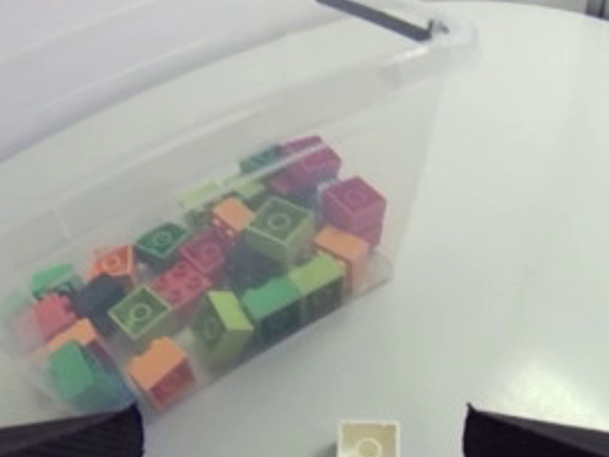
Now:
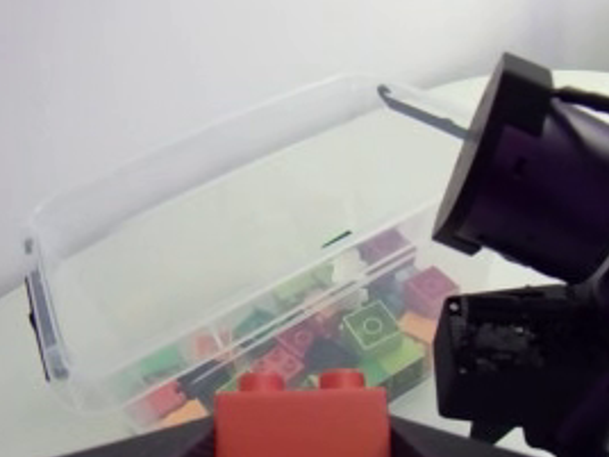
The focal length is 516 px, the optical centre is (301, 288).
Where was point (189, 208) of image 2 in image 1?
[86, 106]
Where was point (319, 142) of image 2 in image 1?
[236, 39]
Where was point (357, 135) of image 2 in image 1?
[281, 34]
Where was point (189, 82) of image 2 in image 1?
out of view
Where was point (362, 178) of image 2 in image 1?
[285, 82]
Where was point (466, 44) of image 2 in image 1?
out of view
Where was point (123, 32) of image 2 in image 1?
out of view
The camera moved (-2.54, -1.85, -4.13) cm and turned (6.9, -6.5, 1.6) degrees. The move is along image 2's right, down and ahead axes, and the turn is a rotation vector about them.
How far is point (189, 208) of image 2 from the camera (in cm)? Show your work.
Same point in image 1: (86, 106)
Lens distortion: too large to triangulate
Depth by eye ≈ 36.5 cm
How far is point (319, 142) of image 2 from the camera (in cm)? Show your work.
Same point in image 1: (236, 39)
Lens distortion: too large to triangulate
Depth by eye ≈ 39.5 cm
